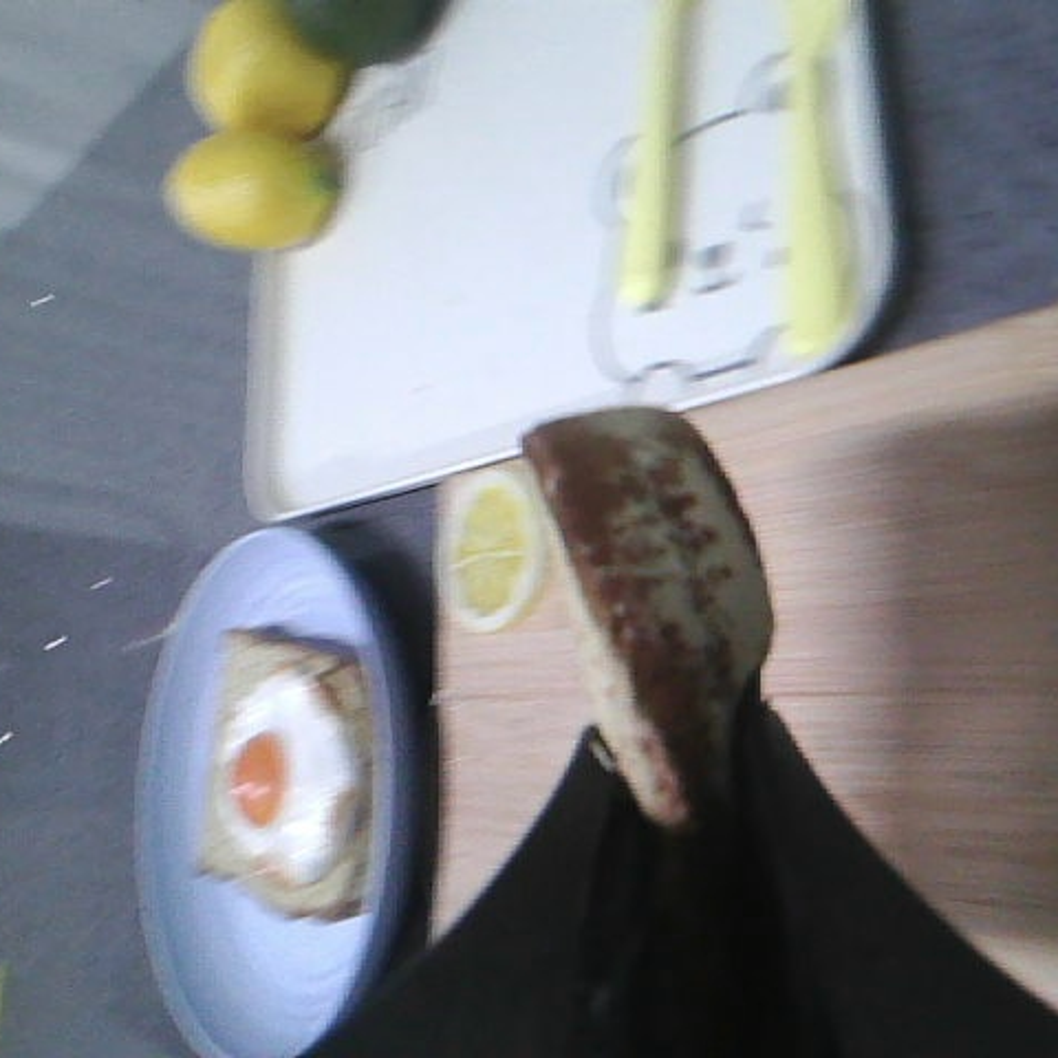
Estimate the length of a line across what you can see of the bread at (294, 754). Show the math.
True size ≈ 10.4 cm
Endpoints: (276, 912), (308, 645)
Size in pixels = sqrt((308 - 276)^2 + (912 - 645)^2) = 269 px
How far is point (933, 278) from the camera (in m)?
0.291
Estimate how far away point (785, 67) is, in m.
0.337
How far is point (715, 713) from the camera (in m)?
0.099
